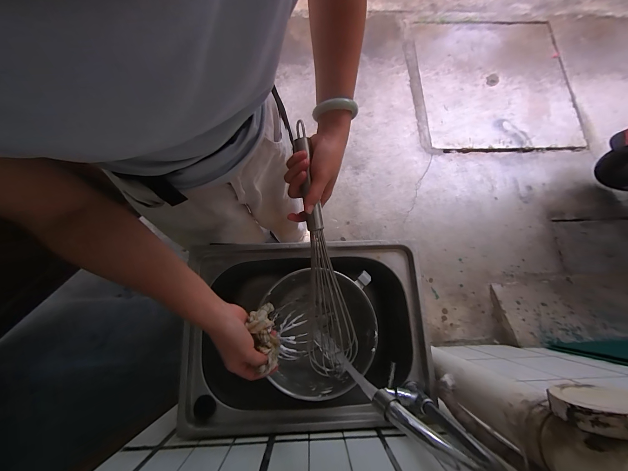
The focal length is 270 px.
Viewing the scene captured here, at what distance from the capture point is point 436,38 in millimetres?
1888

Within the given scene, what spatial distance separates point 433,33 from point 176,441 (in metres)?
2.537

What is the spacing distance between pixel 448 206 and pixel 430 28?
1.387 m

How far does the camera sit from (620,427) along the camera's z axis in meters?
0.229

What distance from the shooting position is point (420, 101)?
5.499 ft

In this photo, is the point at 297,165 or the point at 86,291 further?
the point at 86,291

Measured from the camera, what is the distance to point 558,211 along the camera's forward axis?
1.518 metres

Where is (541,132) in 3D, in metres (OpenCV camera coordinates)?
(1.416, -0.639, 1.668)

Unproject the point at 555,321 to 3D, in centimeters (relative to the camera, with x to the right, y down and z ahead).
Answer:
(114.8, 41.0, 127.2)

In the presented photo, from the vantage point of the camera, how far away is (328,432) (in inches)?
19.52

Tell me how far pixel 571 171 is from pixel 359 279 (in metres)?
1.824

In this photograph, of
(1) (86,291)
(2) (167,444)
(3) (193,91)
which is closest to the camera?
(3) (193,91)

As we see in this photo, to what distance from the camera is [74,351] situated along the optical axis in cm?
127.3

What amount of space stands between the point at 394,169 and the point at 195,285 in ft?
4.572

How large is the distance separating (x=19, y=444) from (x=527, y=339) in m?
2.193

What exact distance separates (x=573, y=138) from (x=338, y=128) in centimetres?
208.4

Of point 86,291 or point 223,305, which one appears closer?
point 223,305

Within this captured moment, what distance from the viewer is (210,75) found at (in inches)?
8.56

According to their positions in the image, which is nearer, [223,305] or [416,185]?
[223,305]

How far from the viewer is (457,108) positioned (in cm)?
165.6

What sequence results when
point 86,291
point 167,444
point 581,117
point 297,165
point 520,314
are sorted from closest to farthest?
point 297,165 < point 167,444 < point 520,314 < point 86,291 < point 581,117

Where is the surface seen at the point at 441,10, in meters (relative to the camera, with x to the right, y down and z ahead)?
(0.945, -1.673, 1.987)

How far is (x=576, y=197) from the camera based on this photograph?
1546 mm
